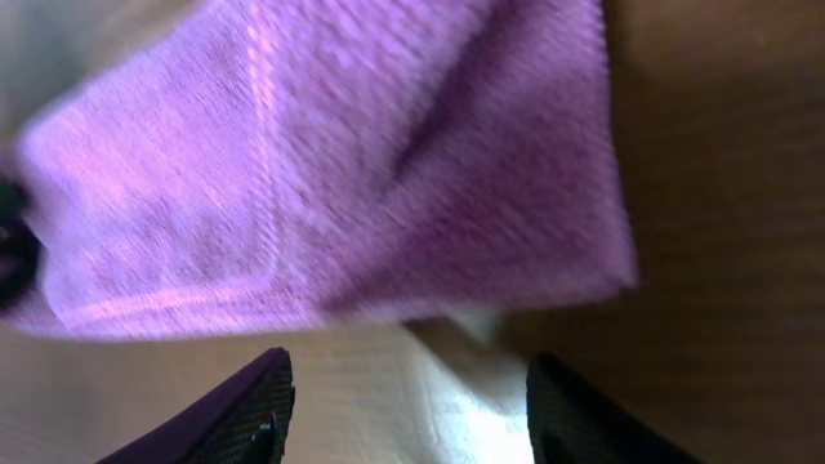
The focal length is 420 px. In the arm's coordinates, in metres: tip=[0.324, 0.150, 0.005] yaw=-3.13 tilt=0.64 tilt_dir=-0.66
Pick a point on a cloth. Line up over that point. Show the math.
Cloth: pixel (445, 193)
Where the gripper would land: (438, 362)
Offset right in the image ≈ 0.004 m
Offset up in the image ≈ 0.044 m
Image right, in the arm's axes = (cos(yaw), sin(yaw)) = (cos(-3.13), sin(-3.13)) = (-1.000, -0.012)
Image up, in the arm's axes = (-sin(yaw), cos(yaw)) = (0.012, -1.000)
Move = offset right · image right + offset up · image up = 0.004 · (-1.000, -0.012) + 0.044 · (0.012, -1.000) = (-0.003, -0.044) m
New position = tip + move = (0.324, 0.150) + (-0.003, -0.044) = (0.321, 0.106) m
Distance to move = √((-0.003)² + (-0.044)²) = 0.044 m
Already lined up (within 0.02 m)? 0.044 ≥ 0.02, so no
